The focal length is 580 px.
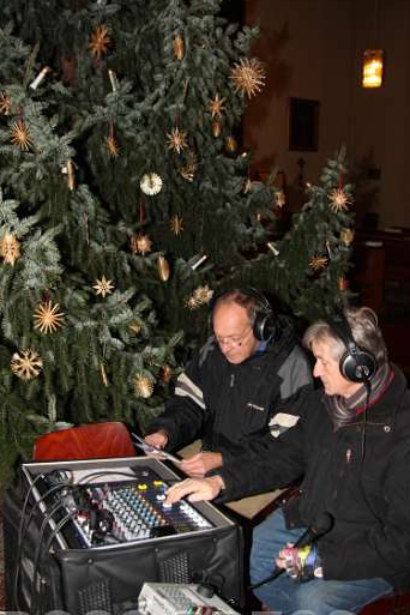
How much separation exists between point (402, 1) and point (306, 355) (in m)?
11.5

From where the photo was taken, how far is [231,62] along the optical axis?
143 inches

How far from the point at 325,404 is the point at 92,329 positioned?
1.05m

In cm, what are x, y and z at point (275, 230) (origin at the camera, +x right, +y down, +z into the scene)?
(113, -123, 921)

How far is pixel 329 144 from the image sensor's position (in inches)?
464

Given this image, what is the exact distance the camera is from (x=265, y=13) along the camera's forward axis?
10.0 meters

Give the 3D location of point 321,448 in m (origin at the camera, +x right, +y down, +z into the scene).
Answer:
(0.39, 0.47, 1.92)

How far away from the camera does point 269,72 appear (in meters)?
10.3

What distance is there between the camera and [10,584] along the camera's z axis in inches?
72.9

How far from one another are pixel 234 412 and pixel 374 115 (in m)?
11.0

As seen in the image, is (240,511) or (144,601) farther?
(240,511)

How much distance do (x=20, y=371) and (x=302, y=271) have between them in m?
1.95

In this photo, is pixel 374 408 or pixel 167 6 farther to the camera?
pixel 167 6

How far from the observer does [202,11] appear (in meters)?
3.18

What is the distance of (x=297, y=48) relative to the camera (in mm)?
10725

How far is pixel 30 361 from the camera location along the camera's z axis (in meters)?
2.42

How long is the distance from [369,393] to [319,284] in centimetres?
204

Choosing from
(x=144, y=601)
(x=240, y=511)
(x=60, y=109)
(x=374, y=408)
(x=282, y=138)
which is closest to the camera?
(x=144, y=601)

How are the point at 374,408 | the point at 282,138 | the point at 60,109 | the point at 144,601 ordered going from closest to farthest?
the point at 144,601 < the point at 374,408 < the point at 60,109 < the point at 282,138

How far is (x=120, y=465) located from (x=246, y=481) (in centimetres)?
45

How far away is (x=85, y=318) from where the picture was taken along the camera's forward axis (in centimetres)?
243

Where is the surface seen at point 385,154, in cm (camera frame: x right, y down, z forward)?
(385, -327, 1218)

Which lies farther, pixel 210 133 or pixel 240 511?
pixel 210 133
